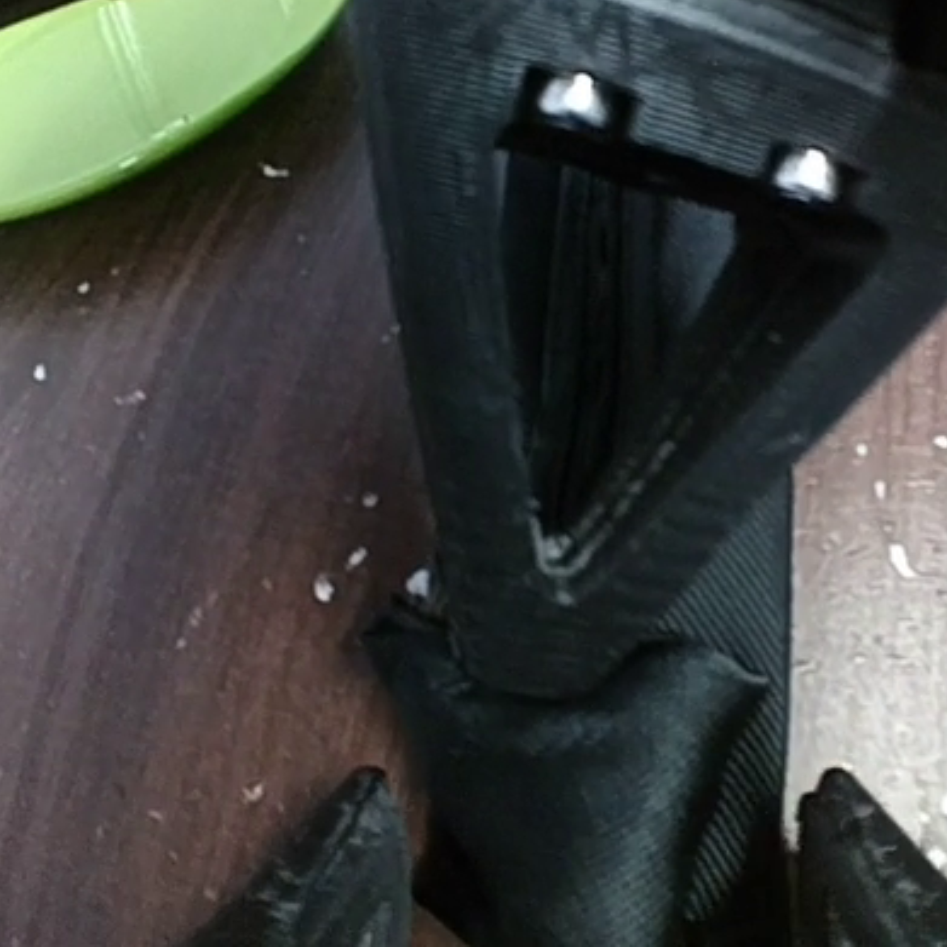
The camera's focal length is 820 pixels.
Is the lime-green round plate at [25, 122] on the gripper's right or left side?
That's left.

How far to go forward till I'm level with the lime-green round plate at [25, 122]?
Still 12.6 cm.

